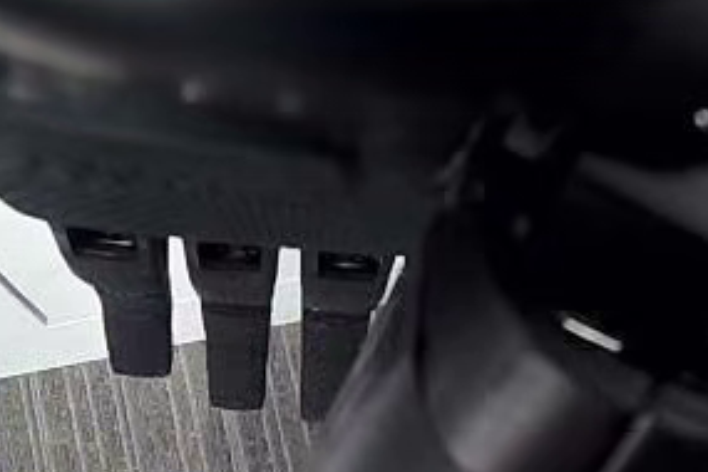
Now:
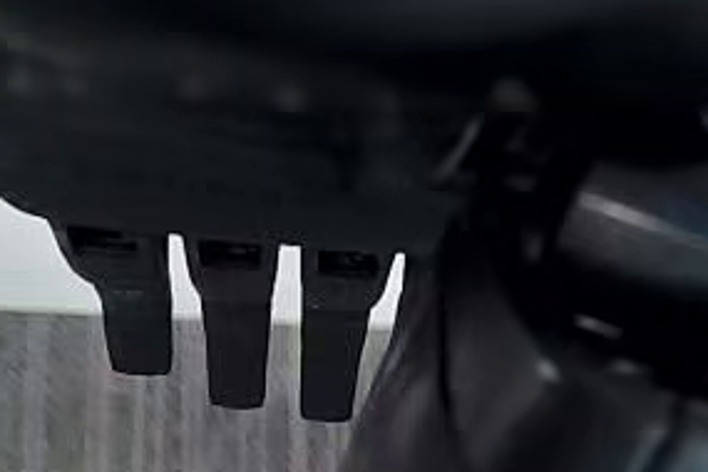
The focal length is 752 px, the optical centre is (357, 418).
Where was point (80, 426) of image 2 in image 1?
out of view
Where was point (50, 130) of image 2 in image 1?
on the gripper
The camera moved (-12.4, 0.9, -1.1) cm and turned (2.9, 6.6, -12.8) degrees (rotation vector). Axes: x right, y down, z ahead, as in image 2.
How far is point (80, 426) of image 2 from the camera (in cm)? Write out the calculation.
Match in image 1: out of view, so can't triangulate
Depth ≈ 58.6 cm
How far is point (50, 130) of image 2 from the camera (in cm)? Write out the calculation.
Match in image 1: it moves with the camera, so can't triangulate
Depth ≈ 6.2 cm
